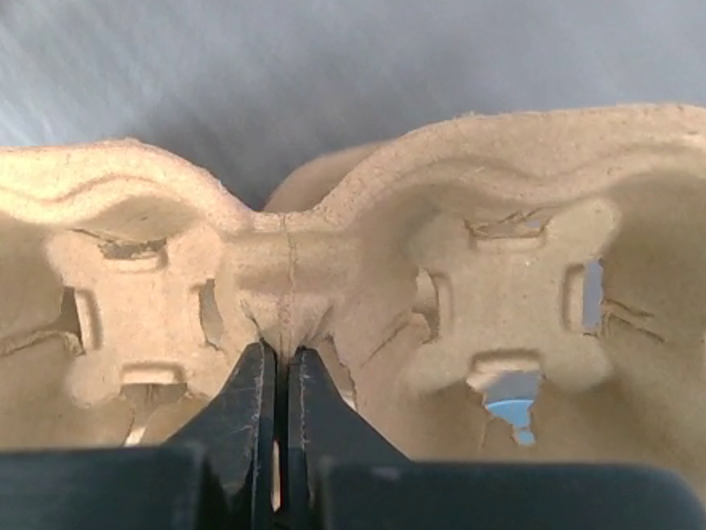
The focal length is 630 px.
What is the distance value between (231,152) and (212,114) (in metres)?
0.02

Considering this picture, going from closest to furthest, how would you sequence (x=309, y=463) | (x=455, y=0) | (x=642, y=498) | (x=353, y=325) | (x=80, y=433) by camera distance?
1. (x=642, y=498)
2. (x=309, y=463)
3. (x=353, y=325)
4. (x=80, y=433)
5. (x=455, y=0)

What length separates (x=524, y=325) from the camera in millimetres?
171

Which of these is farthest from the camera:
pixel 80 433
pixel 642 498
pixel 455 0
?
pixel 455 0

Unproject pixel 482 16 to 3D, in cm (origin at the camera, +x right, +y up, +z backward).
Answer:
(5.9, 11.3, -29.5)

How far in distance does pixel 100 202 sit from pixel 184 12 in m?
0.16

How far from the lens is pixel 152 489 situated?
0.107ft

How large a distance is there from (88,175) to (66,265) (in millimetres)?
44

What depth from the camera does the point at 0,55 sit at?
0.26 metres

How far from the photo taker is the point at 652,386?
0.16 meters

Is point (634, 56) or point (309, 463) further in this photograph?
point (634, 56)

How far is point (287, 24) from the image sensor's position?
280 millimetres

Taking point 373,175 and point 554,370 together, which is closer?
point 373,175

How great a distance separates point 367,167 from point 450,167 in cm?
1.7

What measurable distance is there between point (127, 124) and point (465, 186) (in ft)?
0.64

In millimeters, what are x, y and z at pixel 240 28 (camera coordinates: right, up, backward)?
(-50, 105, -276)

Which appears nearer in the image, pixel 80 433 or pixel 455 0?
pixel 80 433

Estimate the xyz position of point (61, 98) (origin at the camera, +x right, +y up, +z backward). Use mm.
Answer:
(-128, 73, -267)

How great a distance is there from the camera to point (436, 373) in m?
0.17

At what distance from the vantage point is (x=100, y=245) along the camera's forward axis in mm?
168

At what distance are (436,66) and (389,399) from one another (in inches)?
7.19

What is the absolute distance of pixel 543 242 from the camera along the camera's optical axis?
0.517 ft

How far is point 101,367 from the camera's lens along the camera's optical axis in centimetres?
17.7
